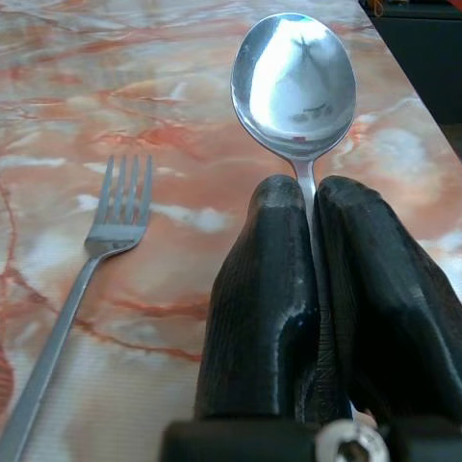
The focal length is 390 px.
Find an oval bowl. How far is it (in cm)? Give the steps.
Location: (294, 81)
Opposite edges: (231, 86), (355, 86)
Apparent size = 355 - 231 = 124 px
Physical size ≈ 4.1 cm
Depth = focal length · physical size / apparent size = 390 · 4.1 / 124 = 12.9 cm
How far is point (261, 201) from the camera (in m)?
0.08
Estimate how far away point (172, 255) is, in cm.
15.2
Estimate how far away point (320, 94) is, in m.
0.13
